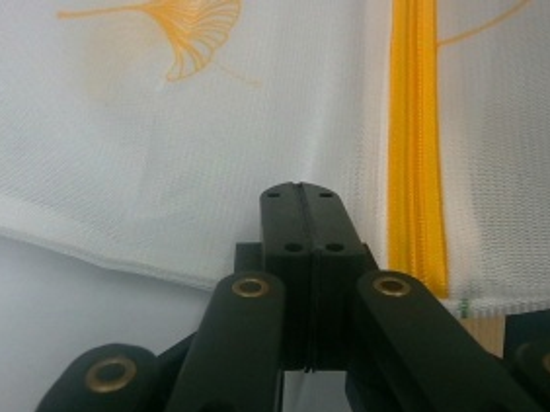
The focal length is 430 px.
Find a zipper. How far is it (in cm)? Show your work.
Pixel: (414, 147)
Opposite edges: (387, 149), (439, 149)
Size in the image = 439 - 387 = 52 px
Physical size: about 1.3 cm
Depth = focal length * physical size / size in the image = 430 * 1.3 / 52 = 10.8 cm
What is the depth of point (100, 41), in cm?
11.9
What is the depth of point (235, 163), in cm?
11.4
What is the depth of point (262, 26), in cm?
13.3
